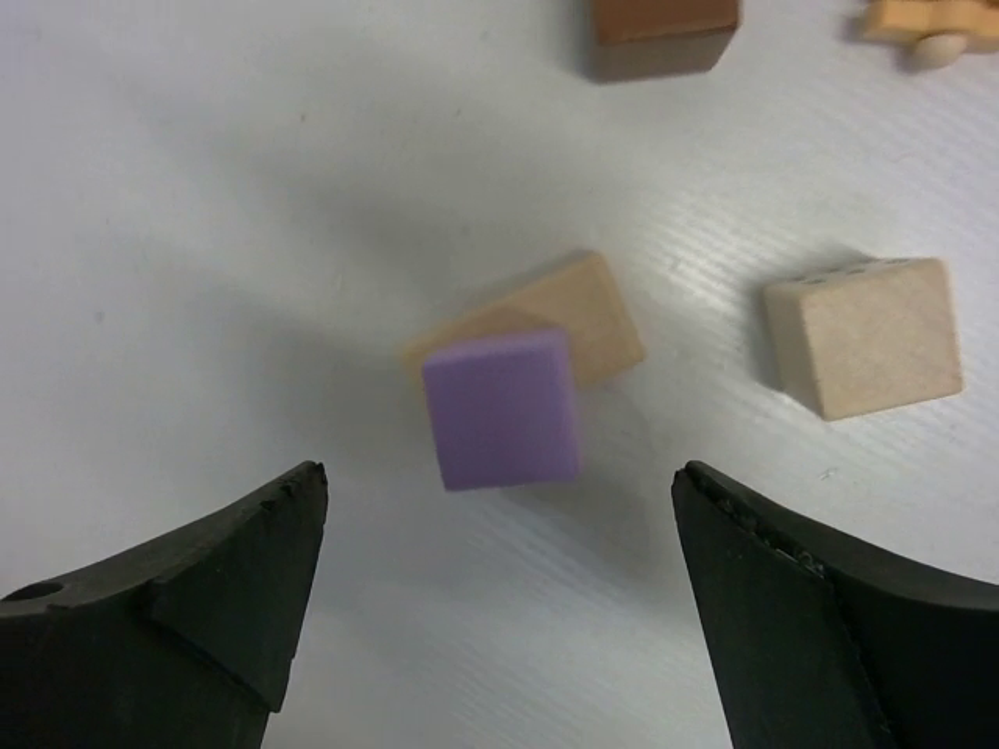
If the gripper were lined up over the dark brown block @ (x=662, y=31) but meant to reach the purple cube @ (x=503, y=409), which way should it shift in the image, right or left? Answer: Left
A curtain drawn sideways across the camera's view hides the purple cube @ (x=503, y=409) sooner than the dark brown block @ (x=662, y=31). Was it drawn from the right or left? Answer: Left
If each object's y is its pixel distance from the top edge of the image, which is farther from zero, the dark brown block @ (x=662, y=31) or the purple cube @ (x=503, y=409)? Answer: The purple cube
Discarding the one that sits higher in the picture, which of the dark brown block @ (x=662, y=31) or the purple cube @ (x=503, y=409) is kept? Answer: The purple cube
